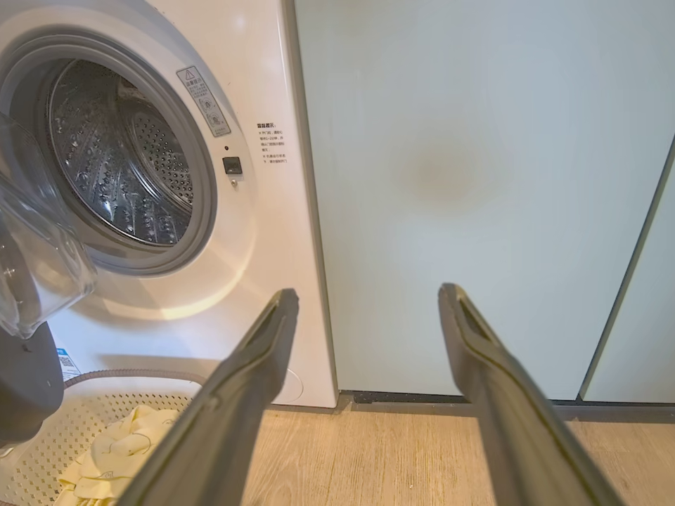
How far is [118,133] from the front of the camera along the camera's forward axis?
0.52 metres

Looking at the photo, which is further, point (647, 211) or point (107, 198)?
point (107, 198)

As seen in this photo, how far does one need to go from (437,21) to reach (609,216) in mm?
302

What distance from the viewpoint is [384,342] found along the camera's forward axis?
0.54 meters

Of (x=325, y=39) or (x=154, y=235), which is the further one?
(x=154, y=235)

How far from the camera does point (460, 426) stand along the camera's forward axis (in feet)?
2.02

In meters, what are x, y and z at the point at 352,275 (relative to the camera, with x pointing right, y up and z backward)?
(0.021, -0.031, -0.486)

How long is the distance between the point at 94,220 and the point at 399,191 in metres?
0.52

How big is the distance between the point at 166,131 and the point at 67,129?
0.577 ft

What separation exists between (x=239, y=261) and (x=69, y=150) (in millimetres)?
326

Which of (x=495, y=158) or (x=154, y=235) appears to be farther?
(x=154, y=235)

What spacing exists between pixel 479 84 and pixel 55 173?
65.0 cm

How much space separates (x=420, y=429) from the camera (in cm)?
62.1

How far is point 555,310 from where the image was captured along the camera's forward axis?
461 millimetres

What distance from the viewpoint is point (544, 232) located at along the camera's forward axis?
1.340 ft

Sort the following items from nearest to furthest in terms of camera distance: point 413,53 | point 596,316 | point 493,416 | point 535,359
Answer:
point 493,416 < point 413,53 < point 596,316 < point 535,359

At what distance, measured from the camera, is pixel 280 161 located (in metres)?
0.42

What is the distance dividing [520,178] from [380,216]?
0.17 metres

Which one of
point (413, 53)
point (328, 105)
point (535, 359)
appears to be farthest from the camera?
point (535, 359)

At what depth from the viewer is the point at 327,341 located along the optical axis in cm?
56.2

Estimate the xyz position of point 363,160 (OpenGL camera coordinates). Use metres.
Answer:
(0.031, 0.109, -0.403)

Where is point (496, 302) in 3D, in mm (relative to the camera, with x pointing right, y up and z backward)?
(225, -71, -470)

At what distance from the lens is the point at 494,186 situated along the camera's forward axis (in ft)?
1.28
